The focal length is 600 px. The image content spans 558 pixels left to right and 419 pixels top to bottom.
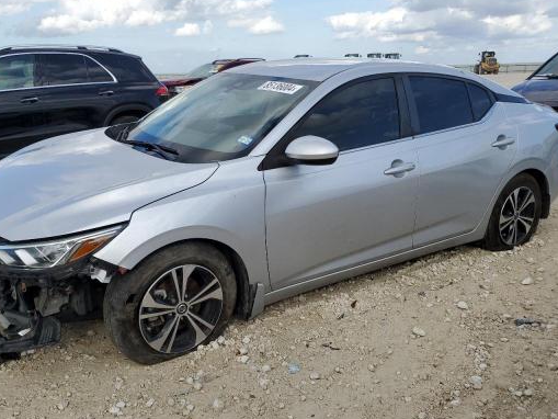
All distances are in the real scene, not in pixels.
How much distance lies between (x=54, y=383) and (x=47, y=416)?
0.27m

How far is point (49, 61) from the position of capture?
25.7 ft

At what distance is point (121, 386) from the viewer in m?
3.16

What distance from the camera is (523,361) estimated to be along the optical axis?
11.5ft

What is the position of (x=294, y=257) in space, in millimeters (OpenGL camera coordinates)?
(93, -293, -3674)

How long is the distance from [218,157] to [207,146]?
7.9 inches

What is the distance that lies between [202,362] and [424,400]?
1229mm

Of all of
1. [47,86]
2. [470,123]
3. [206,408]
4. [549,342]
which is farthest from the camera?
[47,86]

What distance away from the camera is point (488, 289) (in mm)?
4470

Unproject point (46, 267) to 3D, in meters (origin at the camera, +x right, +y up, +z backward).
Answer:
(-1.15, -0.28, -2.90)

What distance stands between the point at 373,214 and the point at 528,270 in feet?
5.49

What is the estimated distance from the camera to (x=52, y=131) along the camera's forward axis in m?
7.68

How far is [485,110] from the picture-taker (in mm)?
4782

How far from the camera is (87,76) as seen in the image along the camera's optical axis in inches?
318

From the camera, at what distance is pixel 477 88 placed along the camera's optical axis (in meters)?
4.81

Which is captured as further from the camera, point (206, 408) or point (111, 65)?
point (111, 65)

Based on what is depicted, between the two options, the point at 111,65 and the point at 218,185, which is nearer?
the point at 218,185

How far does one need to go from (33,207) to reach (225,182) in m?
1.04

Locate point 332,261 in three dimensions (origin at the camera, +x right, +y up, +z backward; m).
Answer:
(0.35, -0.34, -3.89)

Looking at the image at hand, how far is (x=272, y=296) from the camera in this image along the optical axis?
3.69 metres

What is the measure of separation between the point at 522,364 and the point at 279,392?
1425 millimetres

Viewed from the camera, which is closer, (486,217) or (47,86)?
(486,217)

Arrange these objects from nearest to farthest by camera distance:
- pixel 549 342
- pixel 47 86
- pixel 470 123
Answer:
pixel 549 342, pixel 470 123, pixel 47 86
